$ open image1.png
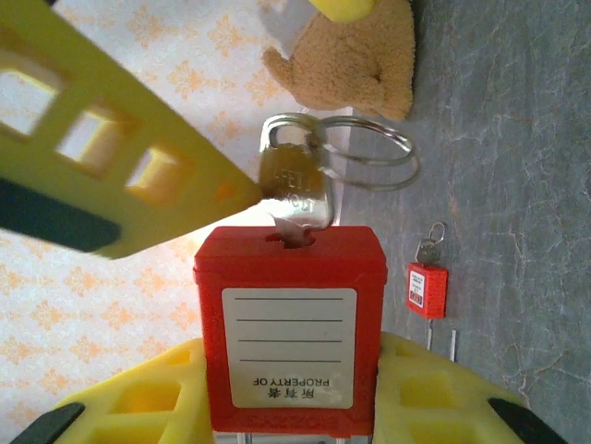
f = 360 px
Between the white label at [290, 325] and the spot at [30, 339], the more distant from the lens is the spot at [30, 339].
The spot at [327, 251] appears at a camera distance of 7.3 centimetres.
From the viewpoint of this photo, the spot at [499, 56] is 27.3 centimetres away.
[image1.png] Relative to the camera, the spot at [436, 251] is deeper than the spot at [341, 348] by 27.3 centimetres.
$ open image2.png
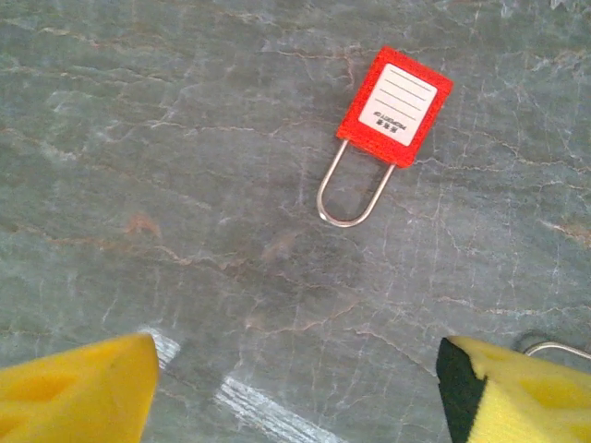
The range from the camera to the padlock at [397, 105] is 17.0 centimetres.
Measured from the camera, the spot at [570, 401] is 6.6 centimetres away.
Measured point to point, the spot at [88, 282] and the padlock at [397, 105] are 18.6 centimetres apart.
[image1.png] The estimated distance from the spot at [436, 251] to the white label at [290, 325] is 30.7 centimetres.
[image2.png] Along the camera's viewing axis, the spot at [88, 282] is 20.0 centimetres out.
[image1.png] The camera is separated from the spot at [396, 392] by 6.7 centimetres.
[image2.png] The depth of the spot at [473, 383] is 7.4 centimetres.
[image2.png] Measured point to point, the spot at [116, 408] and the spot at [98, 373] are 1.0 centimetres apart.
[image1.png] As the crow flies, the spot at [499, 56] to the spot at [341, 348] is 29.1 centimetres.
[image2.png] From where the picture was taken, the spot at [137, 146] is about 19.3 centimetres away.
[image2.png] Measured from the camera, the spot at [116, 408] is 7.6 centimetres away.
